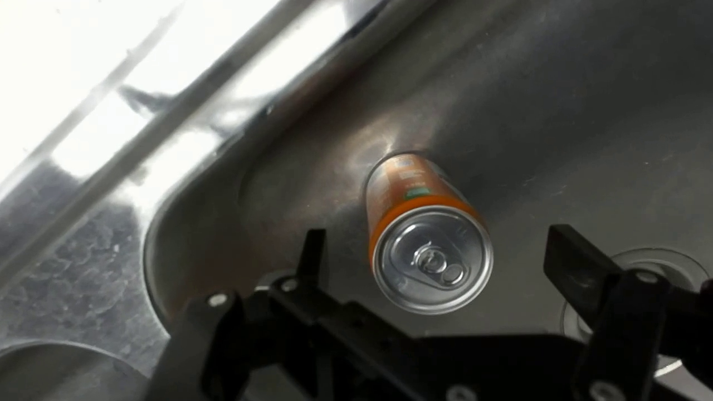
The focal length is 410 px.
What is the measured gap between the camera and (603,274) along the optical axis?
0.13 meters

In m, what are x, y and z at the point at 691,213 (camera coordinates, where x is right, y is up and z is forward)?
(0.239, -0.008, 0.294)

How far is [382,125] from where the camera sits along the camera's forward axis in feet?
0.87

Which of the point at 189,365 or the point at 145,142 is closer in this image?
the point at 189,365

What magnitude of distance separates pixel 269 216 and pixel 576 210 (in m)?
0.22

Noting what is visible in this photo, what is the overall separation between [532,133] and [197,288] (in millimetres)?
223

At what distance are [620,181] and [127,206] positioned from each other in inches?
11.77

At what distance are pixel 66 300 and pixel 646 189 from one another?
0.34 m

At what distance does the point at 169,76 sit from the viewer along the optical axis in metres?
0.13

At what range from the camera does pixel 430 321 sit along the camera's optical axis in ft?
1.06

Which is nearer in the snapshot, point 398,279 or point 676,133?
point 398,279

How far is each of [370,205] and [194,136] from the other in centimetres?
12.1

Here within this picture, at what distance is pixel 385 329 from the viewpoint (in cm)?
9.1

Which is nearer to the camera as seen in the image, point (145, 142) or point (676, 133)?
point (145, 142)

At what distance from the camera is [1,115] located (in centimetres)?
14.1

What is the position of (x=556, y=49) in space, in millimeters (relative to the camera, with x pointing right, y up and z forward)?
(122, 94, 252)

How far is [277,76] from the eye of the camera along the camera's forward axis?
0.443 feet

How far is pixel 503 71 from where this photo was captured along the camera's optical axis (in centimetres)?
25.6

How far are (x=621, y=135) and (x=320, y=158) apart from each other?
0.661 feet

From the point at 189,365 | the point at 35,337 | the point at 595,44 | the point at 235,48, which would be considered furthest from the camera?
the point at 595,44

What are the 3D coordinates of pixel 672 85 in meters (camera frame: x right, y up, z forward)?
(0.201, 0.075, 0.263)

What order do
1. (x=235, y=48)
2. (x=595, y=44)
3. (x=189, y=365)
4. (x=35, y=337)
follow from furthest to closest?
(x=595, y=44), (x=35, y=337), (x=235, y=48), (x=189, y=365)

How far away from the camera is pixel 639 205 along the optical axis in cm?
29.1
